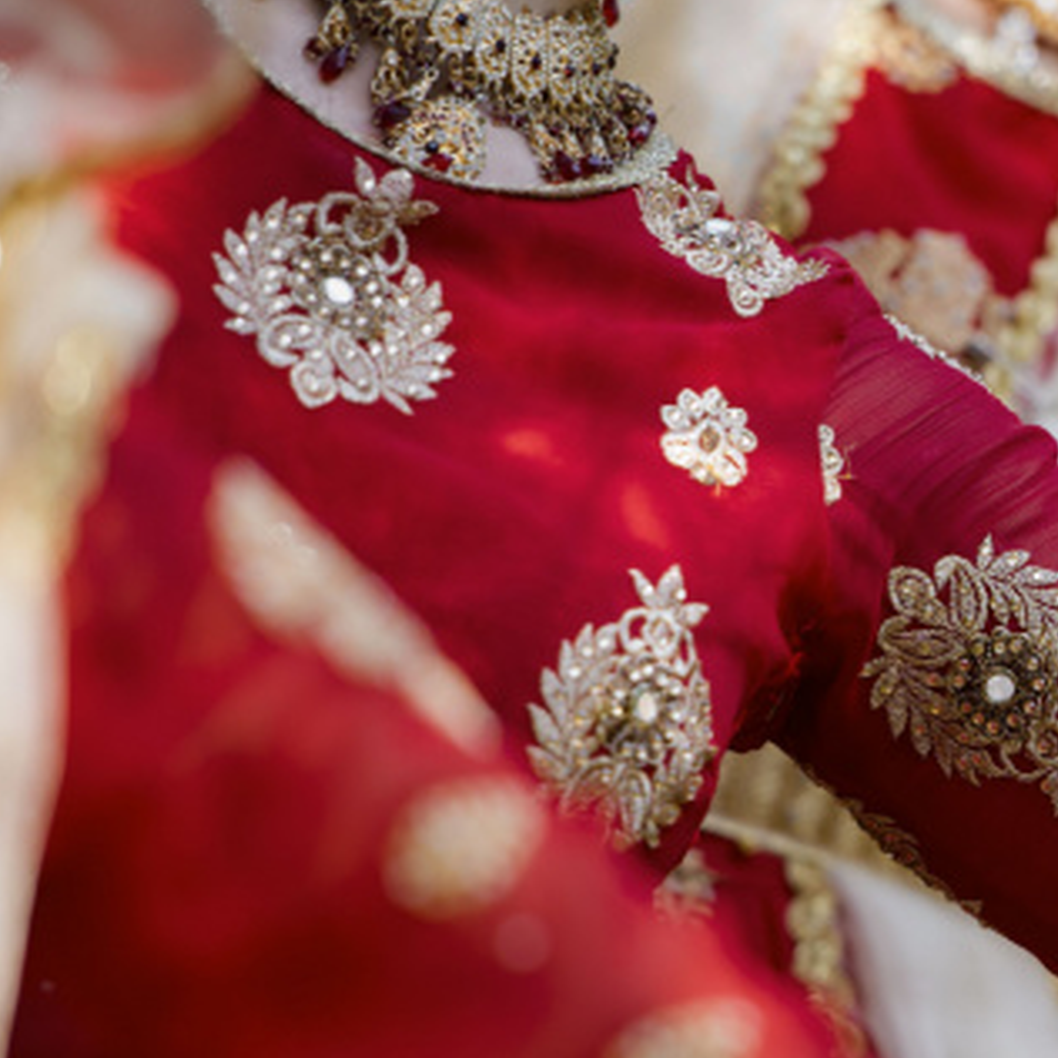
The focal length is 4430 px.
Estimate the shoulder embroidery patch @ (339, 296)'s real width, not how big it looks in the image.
Roughly 0.07 m.
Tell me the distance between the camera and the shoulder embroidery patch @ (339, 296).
1.24 m, roughly.
